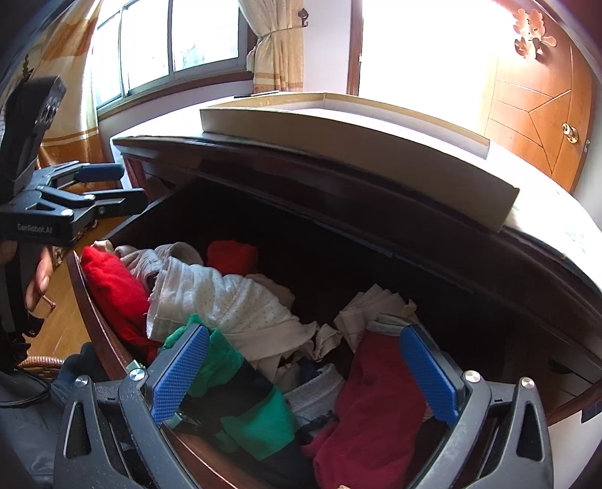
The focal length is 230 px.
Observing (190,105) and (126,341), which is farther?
(190,105)

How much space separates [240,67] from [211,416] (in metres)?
1.31

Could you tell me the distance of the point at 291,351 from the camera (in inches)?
6.26

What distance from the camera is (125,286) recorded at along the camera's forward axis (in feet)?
0.45

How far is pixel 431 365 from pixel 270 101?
23.0 cm

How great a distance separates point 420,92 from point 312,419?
1.32 m

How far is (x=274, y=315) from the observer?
160mm

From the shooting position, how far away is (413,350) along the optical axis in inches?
3.47

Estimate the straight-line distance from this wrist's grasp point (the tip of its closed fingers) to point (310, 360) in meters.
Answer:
0.05

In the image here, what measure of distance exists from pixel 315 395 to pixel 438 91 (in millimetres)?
1342

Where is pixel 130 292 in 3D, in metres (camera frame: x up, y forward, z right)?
(-0.025, 0.138, -0.130)

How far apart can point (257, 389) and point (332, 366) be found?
58 millimetres

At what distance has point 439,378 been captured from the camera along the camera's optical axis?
64 mm

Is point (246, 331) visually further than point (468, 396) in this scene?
Yes

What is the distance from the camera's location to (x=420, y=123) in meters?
0.23

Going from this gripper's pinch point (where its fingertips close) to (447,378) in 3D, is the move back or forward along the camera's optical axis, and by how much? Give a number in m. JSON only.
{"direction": "back", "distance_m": 0.068}

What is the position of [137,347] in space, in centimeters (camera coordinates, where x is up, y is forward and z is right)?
(-6.5, 12.9, -12.2)

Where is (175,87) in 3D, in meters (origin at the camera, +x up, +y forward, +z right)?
(0.978, 0.892, -0.723)

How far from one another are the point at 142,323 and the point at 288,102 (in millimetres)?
239

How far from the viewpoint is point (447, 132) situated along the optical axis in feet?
0.67

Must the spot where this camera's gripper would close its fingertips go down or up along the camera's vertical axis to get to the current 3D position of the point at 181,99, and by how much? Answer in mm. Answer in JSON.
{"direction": "up", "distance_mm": 941}

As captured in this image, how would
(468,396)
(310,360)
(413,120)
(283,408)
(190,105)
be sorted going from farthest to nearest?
(190,105)
(413,120)
(310,360)
(283,408)
(468,396)

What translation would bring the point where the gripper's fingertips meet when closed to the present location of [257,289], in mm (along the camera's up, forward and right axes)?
(14, 35, -34)

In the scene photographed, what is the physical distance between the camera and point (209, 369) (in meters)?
0.12

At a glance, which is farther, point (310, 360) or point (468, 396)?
point (310, 360)

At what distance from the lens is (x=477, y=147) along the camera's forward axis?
0.19 meters

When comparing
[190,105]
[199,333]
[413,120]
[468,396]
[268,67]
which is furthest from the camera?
[190,105]
